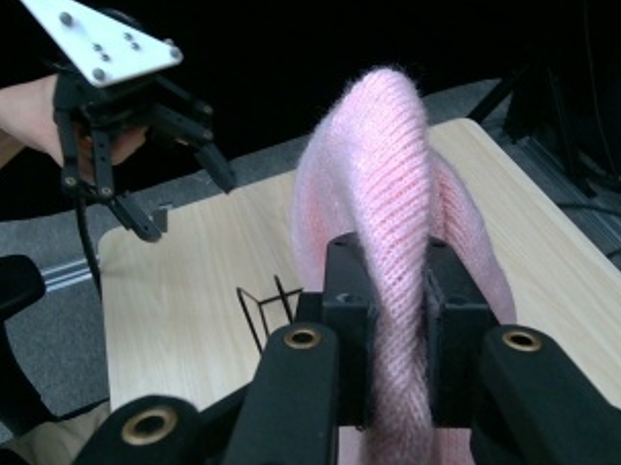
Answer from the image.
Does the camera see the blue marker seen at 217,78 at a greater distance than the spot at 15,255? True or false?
I can't tell, because I don't see any blue marker.

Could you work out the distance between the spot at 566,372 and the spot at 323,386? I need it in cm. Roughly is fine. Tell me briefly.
Estimated: 3 cm.

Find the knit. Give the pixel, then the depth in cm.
389,243, 9 cm

